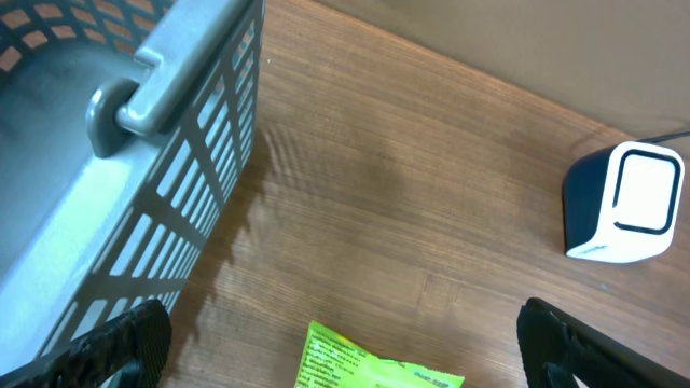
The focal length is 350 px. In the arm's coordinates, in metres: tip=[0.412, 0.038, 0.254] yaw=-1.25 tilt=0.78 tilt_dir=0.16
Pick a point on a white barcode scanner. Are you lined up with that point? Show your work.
White barcode scanner: pixel (623, 181)
Going straight down, the gripper lands at: (302, 310)
Error right in the picture ≈ 0.319 m
Error up in the picture ≈ 0.129 m
Picture right, in the arm's axes = (cos(yaw), sin(yaw)) = (cos(-1.25), sin(-1.25)) = (0.315, -0.949)
Picture up, in the arm's axes = (-sin(yaw), cos(yaw)) = (0.949, 0.315)
Move = error right × picture right + error up × picture up = 0.319 × (0.315, -0.949) + 0.129 × (0.949, 0.315) = (0.223, -0.262) m
Target = tip + move = (0.412, 0.038) + (0.223, -0.262) = (0.635, -0.224) m
Distance to move = √(0.223² + (-0.262)²) = 0.344 m
Lined up (within 0.02 m)? 0.344 ≥ 0.02, so no
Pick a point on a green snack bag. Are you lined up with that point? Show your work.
Green snack bag: pixel (339, 365)
Going straight down, the gripper lands at: (302, 310)
Error right in the picture ≈ 0.033 m
Error up in the picture ≈ -0.047 m
Picture right, in the arm's axes = (cos(yaw), sin(yaw)) = (cos(-1.25), sin(-1.25)) = (0.315, -0.949)
Picture up, in the arm's axes = (-sin(yaw), cos(yaw)) = (0.949, 0.315)
Move = error right × picture right + error up × picture up = 0.033 × (0.315, -0.949) + (-0.047) × (0.949, 0.315) = (-0.034, -0.046) m
Target = tip + move = (0.412, 0.038) + (-0.034, -0.046) = (0.378, -0.008) m
Distance to move = √((-0.034)² + (-0.046)²) = 0.057 m
Lined up (within 0.02 m)? 0.057 ≥ 0.02, so no
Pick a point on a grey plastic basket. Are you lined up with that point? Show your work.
Grey plastic basket: pixel (123, 188)
Going straight down, the gripper lands at: (302, 310)
Error right in the picture ≈ -0.075 m
Error up in the picture ≈ 0.041 m
Picture right, in the arm's axes = (cos(yaw), sin(yaw)) = (cos(-1.25), sin(-1.25)) = (0.315, -0.949)
Picture up, in the arm's axes = (-sin(yaw), cos(yaw)) = (0.949, 0.315)
Move = error right × picture right + error up × picture up = -0.075 × (0.315, -0.949) + 0.041 × (0.949, 0.315) = (0.015, 0.084) m
Target = tip + move = (0.412, 0.038) + (0.015, 0.084) = (0.427, 0.122) m
Distance to move = √(0.015² + 0.084²) = 0.085 m
Lined up (within 0.02 m)? 0.085 ≥ 0.02, so no
